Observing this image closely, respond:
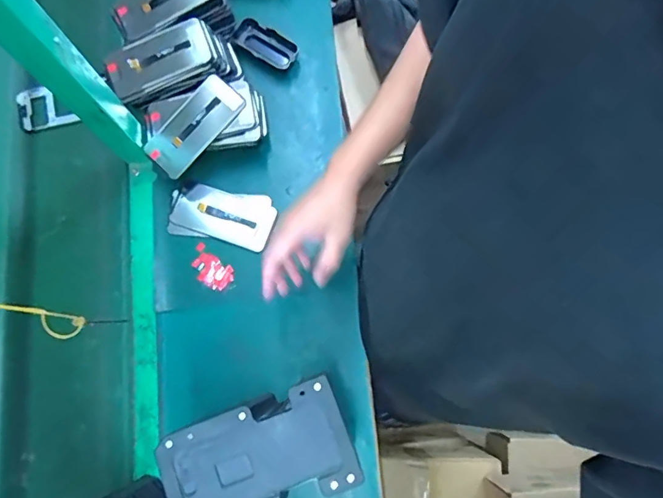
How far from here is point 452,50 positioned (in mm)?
318

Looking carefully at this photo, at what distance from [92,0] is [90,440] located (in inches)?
29.35

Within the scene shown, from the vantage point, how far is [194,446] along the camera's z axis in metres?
0.453

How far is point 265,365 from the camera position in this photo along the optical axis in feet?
2.208

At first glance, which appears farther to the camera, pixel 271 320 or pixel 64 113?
pixel 64 113

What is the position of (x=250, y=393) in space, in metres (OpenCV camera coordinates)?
(-0.119, 0.213, 0.660)

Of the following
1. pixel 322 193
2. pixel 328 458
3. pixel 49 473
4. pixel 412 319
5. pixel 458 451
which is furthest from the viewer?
pixel 458 451

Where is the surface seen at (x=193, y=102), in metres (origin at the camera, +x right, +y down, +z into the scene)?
(-0.205, -0.214, 0.691)

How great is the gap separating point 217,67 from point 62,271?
39.8 centimetres

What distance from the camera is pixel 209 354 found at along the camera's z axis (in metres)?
0.675

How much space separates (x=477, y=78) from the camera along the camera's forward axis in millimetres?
280

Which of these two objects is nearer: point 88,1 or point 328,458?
point 328,458

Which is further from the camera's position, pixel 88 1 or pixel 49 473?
pixel 88 1

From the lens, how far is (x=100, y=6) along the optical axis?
843 mm

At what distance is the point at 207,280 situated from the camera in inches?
27.28

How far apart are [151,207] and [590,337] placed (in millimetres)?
661

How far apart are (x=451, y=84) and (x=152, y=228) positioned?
0.549 metres

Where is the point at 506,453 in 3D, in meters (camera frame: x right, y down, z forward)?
(0.372, 0.438, 0.958)

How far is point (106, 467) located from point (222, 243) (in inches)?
14.53

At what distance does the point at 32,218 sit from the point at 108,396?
31.2 centimetres

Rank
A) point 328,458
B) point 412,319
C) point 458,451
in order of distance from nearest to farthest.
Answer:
1. point 412,319
2. point 328,458
3. point 458,451

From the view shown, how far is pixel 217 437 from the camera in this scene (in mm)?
458

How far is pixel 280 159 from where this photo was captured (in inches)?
29.41
